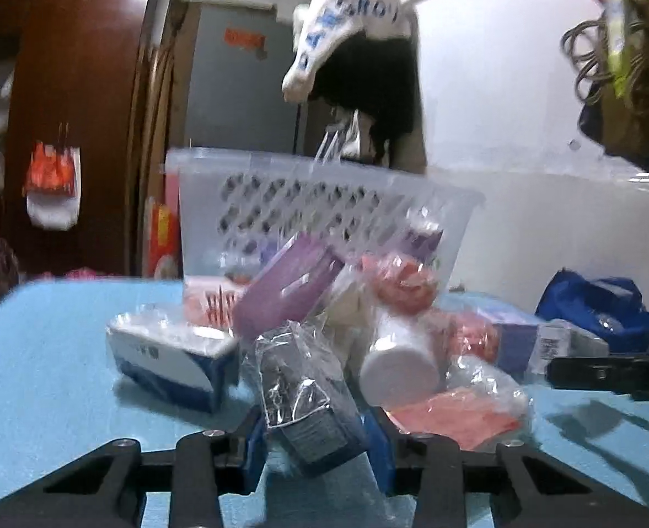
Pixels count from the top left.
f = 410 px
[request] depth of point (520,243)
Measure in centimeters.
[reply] 96.8 centimeters.
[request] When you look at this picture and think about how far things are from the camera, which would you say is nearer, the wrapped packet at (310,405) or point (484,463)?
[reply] Point (484,463).
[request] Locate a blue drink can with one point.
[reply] No blue drink can in view, so I can't say.
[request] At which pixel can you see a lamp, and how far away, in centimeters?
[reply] I can't spot any lamp.
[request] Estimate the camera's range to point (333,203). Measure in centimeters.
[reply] 32.5 centimeters.
